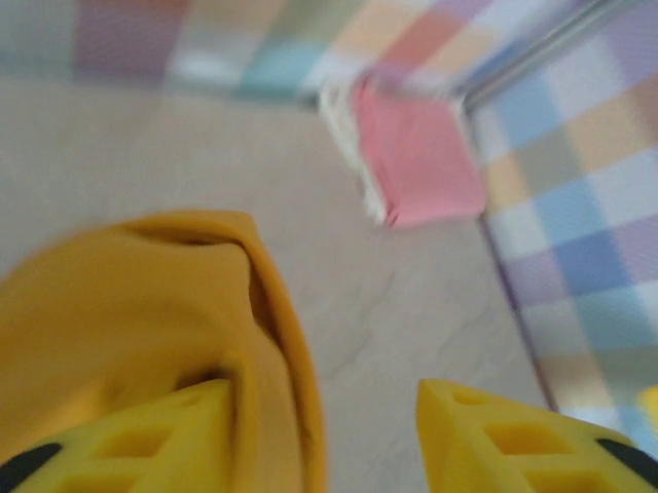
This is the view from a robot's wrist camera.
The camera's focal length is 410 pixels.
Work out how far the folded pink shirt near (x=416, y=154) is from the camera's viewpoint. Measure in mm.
587
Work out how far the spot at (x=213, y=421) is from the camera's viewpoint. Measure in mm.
78
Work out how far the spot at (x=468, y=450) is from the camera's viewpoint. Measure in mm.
66
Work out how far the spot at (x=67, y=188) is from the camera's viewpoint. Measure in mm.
345
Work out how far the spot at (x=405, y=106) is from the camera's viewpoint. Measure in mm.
610
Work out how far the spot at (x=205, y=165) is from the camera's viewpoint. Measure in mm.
428
